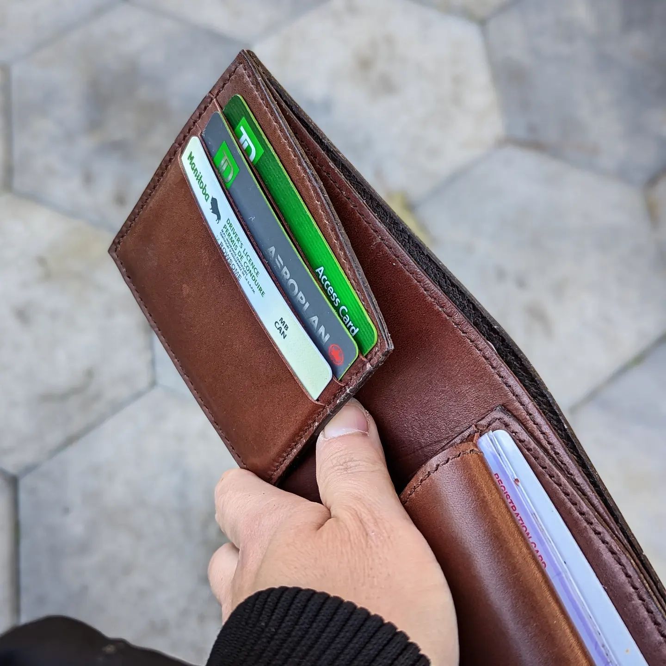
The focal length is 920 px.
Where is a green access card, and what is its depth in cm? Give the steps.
Position in the image: (302, 225)
Edges: (230, 101), (372, 346)
Apparent size = sqrt((372 - 230)**2 + (346 - 101)**2) = 283 px
Actual size ~ 8.2 cm
Distance = focal length * actual size / apparent size = 920 * 8.2 / 283 = 26.7 cm
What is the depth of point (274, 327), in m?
0.28
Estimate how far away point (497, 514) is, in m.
0.25
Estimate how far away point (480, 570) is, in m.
0.25
